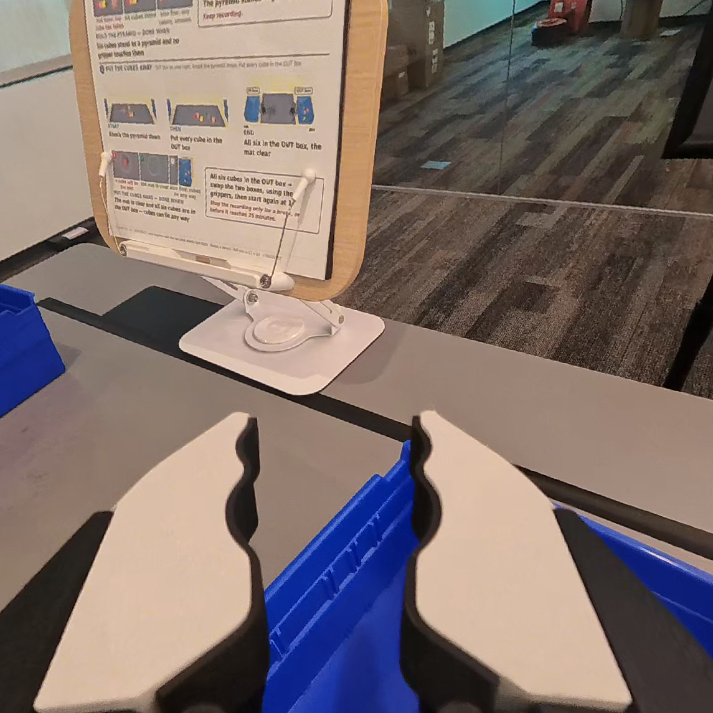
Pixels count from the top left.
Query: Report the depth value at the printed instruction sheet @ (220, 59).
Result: Roughly 0.44 m.
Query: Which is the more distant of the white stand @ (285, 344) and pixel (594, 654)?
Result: The white stand @ (285, 344).
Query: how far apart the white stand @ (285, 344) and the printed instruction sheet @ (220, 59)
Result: Roughly 0.27 m.
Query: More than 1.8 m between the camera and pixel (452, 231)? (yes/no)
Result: Yes.
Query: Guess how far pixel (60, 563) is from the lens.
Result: Roughly 0.08 m.
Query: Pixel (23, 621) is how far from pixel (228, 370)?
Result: Roughly 0.52 m.
